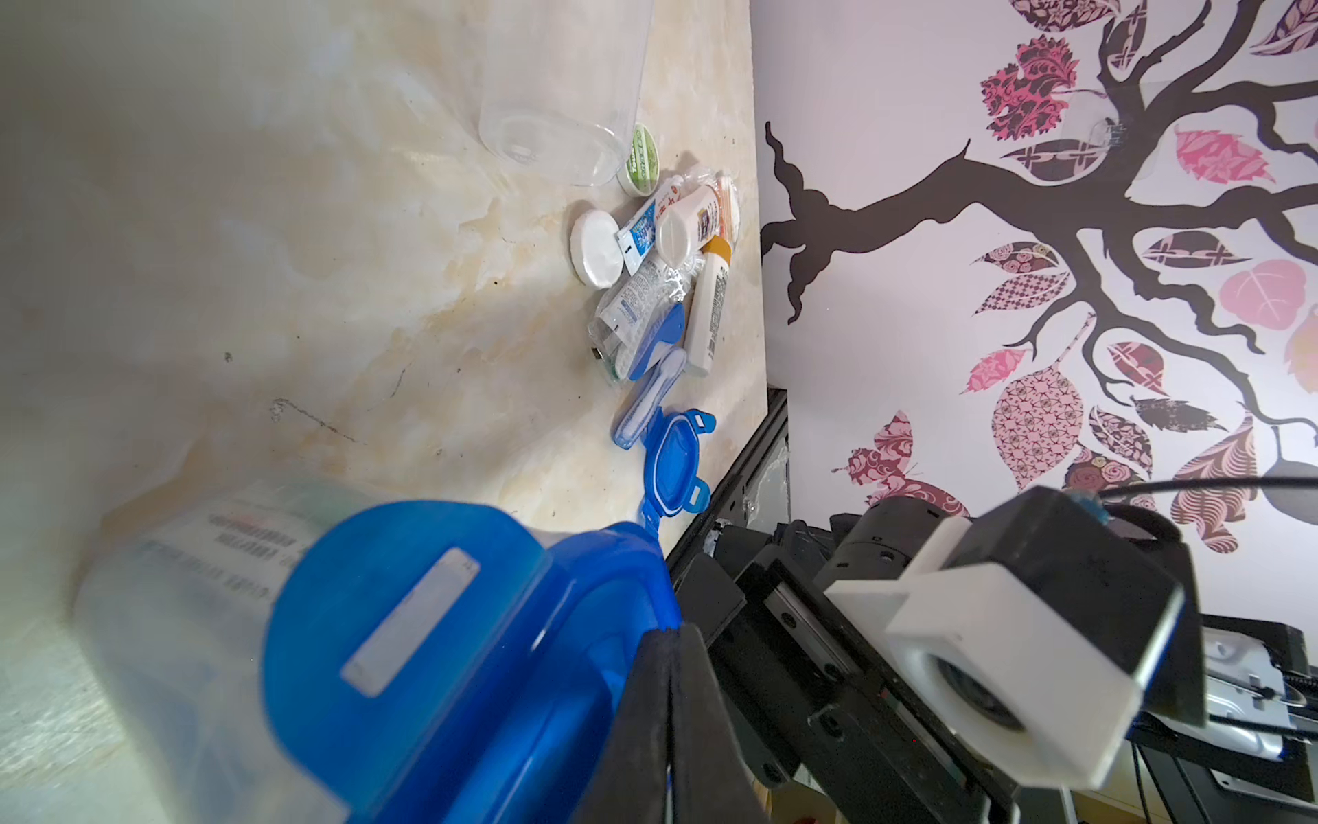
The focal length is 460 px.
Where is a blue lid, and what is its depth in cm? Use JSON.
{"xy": [675, 490], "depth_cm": 42.5}
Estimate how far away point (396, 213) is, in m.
0.187
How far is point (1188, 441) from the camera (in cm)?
52.6
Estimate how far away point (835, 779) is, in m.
0.156
